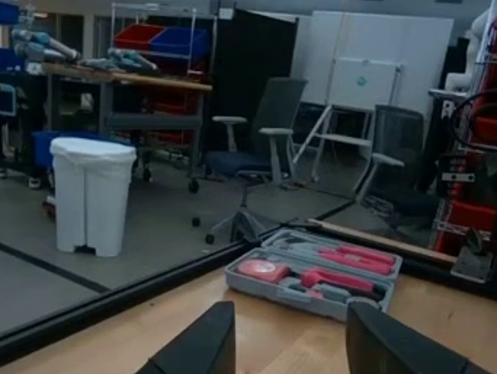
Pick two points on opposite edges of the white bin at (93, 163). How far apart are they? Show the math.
Actual span ≈ 38.0 cm
Edge pixels: (56, 192), (125, 201)
Apparent span = √((125 − 56)² + (201 − 192)²) = 70 px
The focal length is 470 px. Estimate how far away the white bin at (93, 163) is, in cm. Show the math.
Distance = focal length × actual span ÷ apparent span = 470 × 38.0 ÷ 70 = 255.1 cm
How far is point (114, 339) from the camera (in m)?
0.453
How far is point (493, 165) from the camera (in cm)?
53.7
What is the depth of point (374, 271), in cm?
67.6
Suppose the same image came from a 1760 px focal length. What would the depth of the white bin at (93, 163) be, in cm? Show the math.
Distance = focal length × actual span ÷ apparent span = 1760 × 38.0 ÷ 70 = 955.4 cm
